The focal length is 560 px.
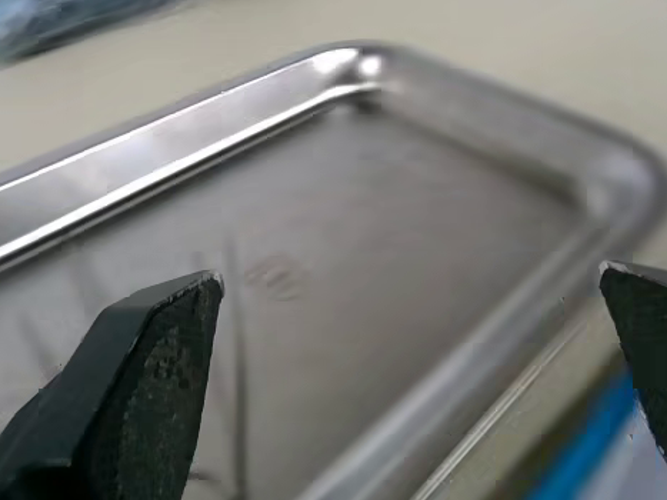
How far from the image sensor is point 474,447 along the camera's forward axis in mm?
160

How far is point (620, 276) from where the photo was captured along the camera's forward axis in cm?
9.5

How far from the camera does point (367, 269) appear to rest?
0.22 meters

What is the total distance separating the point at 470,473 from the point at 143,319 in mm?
114

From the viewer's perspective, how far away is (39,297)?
22.0 centimetres

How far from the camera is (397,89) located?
31.5 centimetres

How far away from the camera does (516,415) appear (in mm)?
166

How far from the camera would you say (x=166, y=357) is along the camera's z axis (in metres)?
0.08

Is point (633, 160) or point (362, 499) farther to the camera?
point (633, 160)

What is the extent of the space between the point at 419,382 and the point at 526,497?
0.05 metres

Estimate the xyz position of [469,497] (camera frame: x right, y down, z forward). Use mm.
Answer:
(36, 65, 149)

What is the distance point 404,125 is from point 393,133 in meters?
0.01

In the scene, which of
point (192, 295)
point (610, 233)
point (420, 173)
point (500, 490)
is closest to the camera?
point (192, 295)

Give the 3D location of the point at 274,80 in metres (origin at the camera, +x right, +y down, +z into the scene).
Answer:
(-0.031, -0.091, 0.300)

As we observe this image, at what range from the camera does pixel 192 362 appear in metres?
0.09

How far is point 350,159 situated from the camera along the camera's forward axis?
0.28m

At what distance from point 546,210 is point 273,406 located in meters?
0.14

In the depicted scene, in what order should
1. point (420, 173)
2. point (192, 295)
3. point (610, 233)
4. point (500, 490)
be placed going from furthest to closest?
point (420, 173) → point (610, 233) → point (500, 490) → point (192, 295)

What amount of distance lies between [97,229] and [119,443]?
202 mm

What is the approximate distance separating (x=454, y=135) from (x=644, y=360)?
215 mm

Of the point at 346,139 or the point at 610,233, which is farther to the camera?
the point at 346,139

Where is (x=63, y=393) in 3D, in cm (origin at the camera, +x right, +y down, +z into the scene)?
(-2.9, 1.6, 6.3)

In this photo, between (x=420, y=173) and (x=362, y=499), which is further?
(x=420, y=173)
